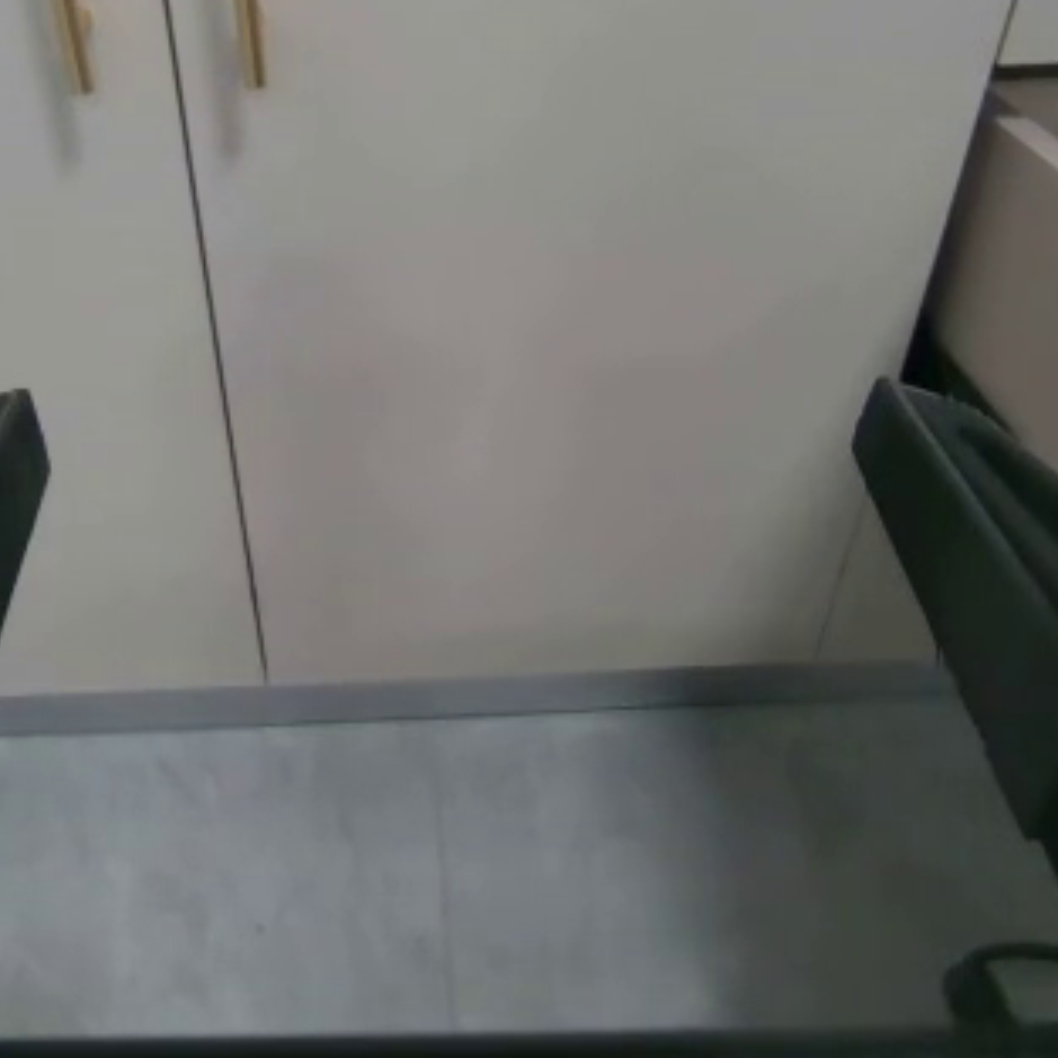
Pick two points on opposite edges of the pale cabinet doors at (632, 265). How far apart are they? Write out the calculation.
True span ≈ 41.1 cm
Edges: (211, 265), (927, 265)
Span in the image = 927 − 211 = 716 px
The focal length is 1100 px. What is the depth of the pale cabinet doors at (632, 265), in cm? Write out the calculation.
Distance from the camera = focal length × true span / span in the image = 1100 × 41.1 / 716 = 63.1 cm
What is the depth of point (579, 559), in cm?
77.0
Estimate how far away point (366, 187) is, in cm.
58.5
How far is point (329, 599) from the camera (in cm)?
78.5
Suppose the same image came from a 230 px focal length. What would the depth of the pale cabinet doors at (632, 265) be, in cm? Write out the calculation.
Distance from the camera = focal length × true span / span in the image = 230 × 41.1 / 716 = 13.2 cm
